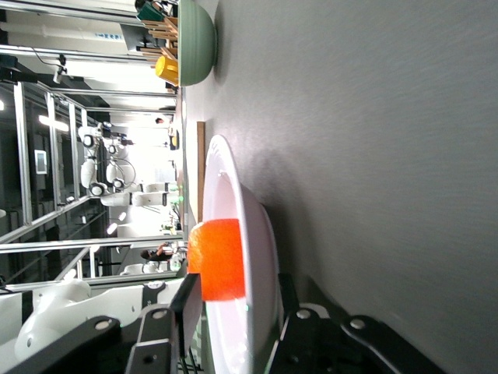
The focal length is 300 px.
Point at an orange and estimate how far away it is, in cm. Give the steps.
Location: (215, 243)
Edges: (212, 220), (218, 300)
Size in pixels = √((218 − 212)² + (300 − 220)²) = 80 px
Real size ≈ 5.5 cm
Distance from the camera = focal length × real size / size in pixels = 300 × 5.5 / 80 = 20.6 cm
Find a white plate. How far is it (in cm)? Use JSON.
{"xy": [250, 326], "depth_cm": 15.2}
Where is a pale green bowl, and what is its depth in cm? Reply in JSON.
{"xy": [196, 27], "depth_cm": 43.0}
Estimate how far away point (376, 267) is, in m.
0.11
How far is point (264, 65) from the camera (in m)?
0.23
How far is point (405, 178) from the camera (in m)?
0.10
